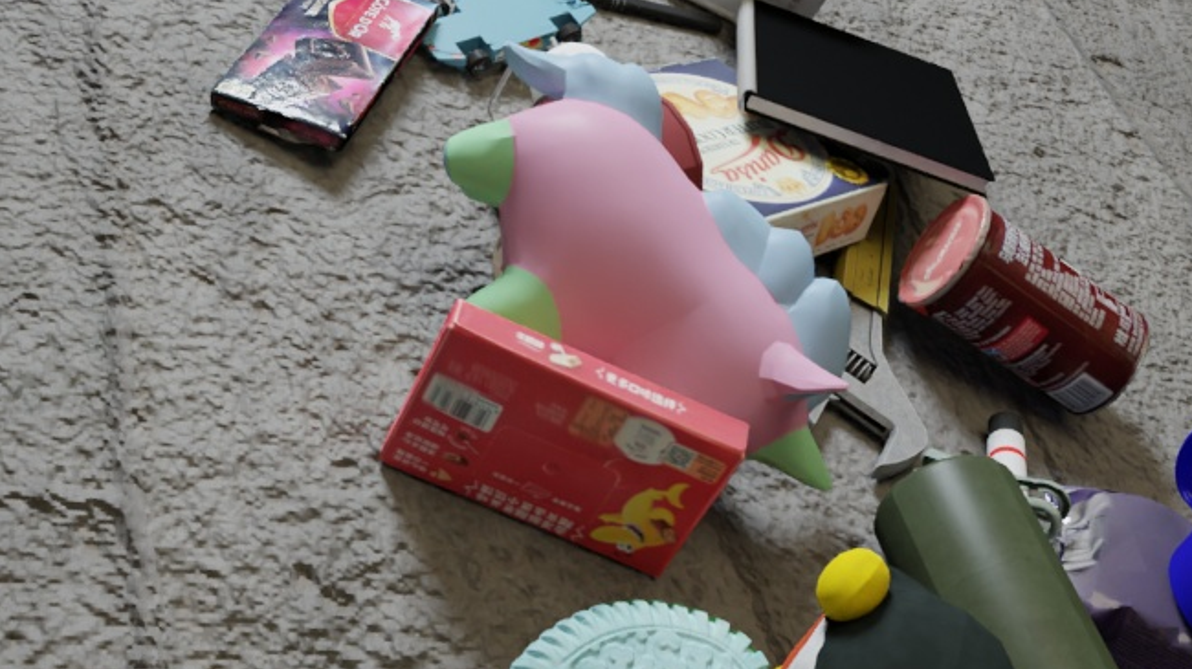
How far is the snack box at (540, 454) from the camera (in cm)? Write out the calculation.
Edges: (414, 377), (710, 508)
Real size parallel to the image plane ≈ 13.5 cm
Size in the image = √((710 − 414)² + (508 − 377)²) = 324 px
Focal length ≈ 1680 px
Depth = focal length × real size / size in the image = 1680 × 13.5 / 324 = 70.0 cm
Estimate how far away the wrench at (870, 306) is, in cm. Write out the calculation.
Edges: (886, 186), (919, 459)
Real size parallel to the image plane ≈ 15.4 cm
Size in the image = √((919 − 886)² + (459 − 186)²) = 275 px
Depth = focal length × real size / size in the image = 1680 × 15.4 / 275 = 94.1 cm
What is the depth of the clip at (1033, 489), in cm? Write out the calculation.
Edges: (928, 449), (1065, 531)
Real size parallel to the image plane ≈ 7.8 cm
Size in the image = √((1065 − 928)² + (531 − 449)²) = 160 px
Depth = focal length × real size / size in the image = 1680 × 7.8 / 160 = 81.9 cm
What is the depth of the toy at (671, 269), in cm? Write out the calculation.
Edges: (444, 144), (844, 368)
Real size parallel to the image plane ≈ 20.7 cm
Size in the image = √((844 − 444)² + (368 − 144)²) = 458 px
Depth = focal length × real size / size in the image = 1680 × 20.7 / 458 = 75.9 cm
